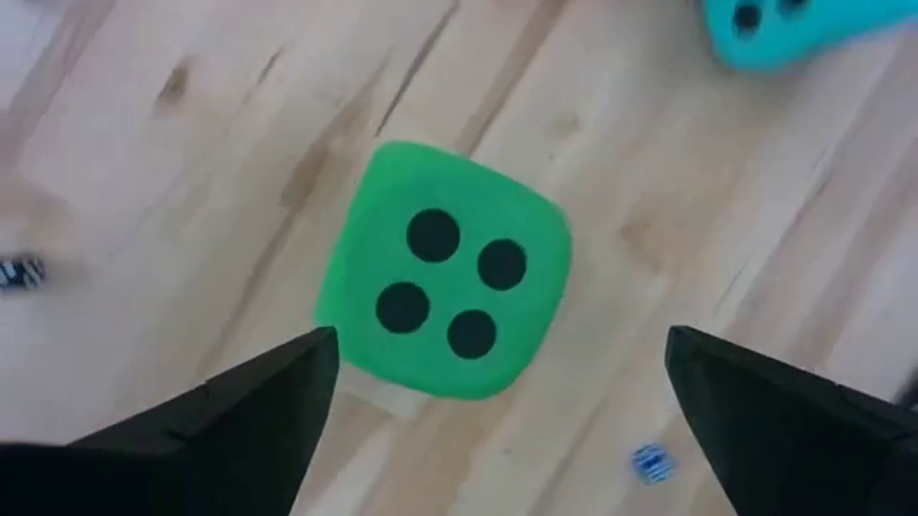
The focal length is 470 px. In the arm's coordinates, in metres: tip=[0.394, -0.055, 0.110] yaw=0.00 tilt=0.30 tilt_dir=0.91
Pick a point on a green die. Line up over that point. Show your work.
Green die: at (451, 265)
Going straight down, the gripper lands at: (469, 304)
Gap right in the picture ≈ -0.006 m
Gap up in the picture ≈ 0.013 m
Picture right, in the arm's axes = (cos(yaw), sin(yaw)) = (cos(0.00), sin(0.00)) = (1.000, 0.000)
Picture up, in the arm's axes = (-sin(yaw), cos(yaw)) = (0.000, 1.000)
Move = gap right * picture right + gap up * picture up = -0.006 * (1.000, 0.000) + 0.013 * (0.000, 1.000) = (-0.006, 0.013) m
Goal = tip + move = (0.394, -0.055) + (-0.006, 0.013) = (0.388, -0.042) m
Length of the move = sqrt((-0.006)^2 + 0.013^2) = 0.014 m
Lined up before moving (within 0.02 m)? 0.014 < 0.02, so yes
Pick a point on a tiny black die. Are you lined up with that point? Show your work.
Tiny black die: at (20, 267)
Going straight down, the gripper lands at: (469, 304)
Gap right in the picture ≈ -0.176 m
Gap up in the picture ≈ 0.008 m
Picture right, in the arm's axes = (cos(yaw), sin(yaw)) = (cos(0.00), sin(0.00)) = (1.000, 0.000)
Picture up, in the arm's axes = (-sin(yaw), cos(yaw)) = (0.000, 1.000)
Move = gap right * picture right + gap up * picture up = -0.176 * (1.000, 0.000) + 0.008 * (0.000, 1.000) = (-0.176, 0.008) m
Goal = tip + move = (0.394, -0.055) + (-0.176, 0.008) = (0.218, -0.047) m
Length of the move = sqrt((-0.176)^2 + 0.008^2) = 0.176 m
Lined up (within 0.02 m)? 0.176 >= 0.02, so no
